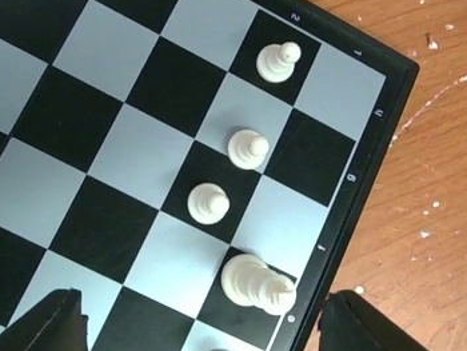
fingertip distance (the pawn): 136 millimetres.
